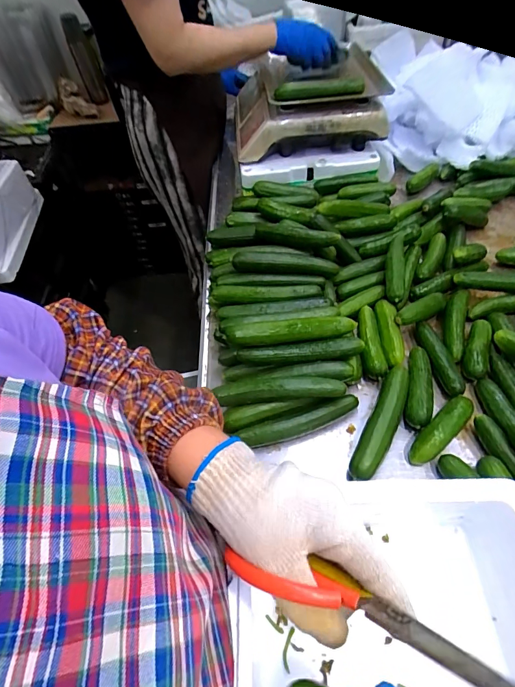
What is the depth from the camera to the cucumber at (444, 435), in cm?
47.8
